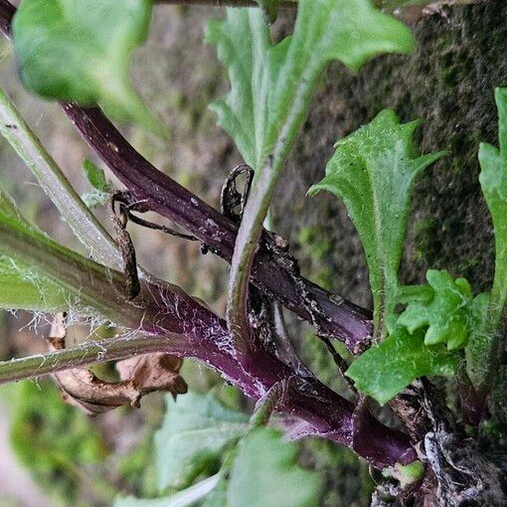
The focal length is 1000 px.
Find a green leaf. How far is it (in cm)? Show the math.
Location: (502, 195)
Opposite edges: (500, 310), (502, 89)
Size in the image = sqrt((502 - 500)^2 + (310 - 89)^2) = 221 px
Physical size: about 2.7 cm
Depth = focal length * physical size / size in the image = 1000 * 2.7 / 221 = 12.2 cm
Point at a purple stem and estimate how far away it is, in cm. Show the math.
Location: (269, 374)
Opposite edges: (144, 296), (411, 461)
Size in the image = sqrt((411 - 144)^2 + (461 - 296)^2) = 314 px
Physical size: about 4.3 cm
Depth = focal length * physical size / size in the image = 1000 * 4.3 / 314 = 13.7 cm
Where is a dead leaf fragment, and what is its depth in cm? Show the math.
Location: (121, 391)
Opposite edges: (54, 379), (184, 380)
Size in the image = sqrt((184 - 54)^2 + (380 - 379)^2) = 130 px
Physical size: about 1.9 cm
Depth = focal length * physical size / size in the image = 1000 * 1.9 / 130 = 14.6 cm
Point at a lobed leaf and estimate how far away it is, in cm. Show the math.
Location: (377, 197)
Opposite edges: (377, 115), (381, 332)
Size in the image = sqrt((381 - 377)^2 + (332 - 115)^2) = 217 px
Physical size: about 2.9 cm
Depth = focal length * physical size / size in the image = 1000 * 2.9 / 217 = 13.4 cm
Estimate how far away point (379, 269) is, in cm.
13.2
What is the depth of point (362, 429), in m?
0.135
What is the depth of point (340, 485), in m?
0.188
